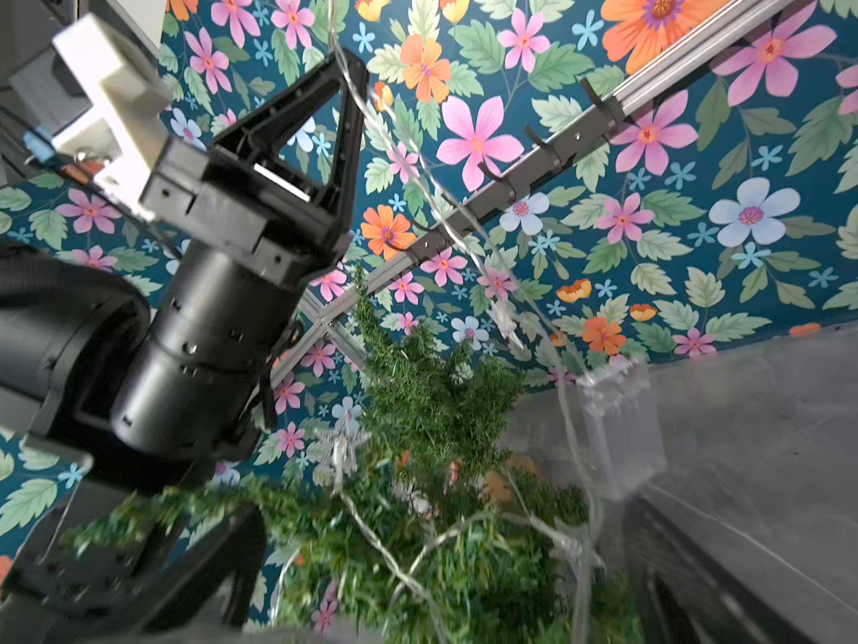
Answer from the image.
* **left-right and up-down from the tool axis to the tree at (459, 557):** right by 1.3 cm; down by 10.5 cm
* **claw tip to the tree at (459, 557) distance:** 11.9 cm
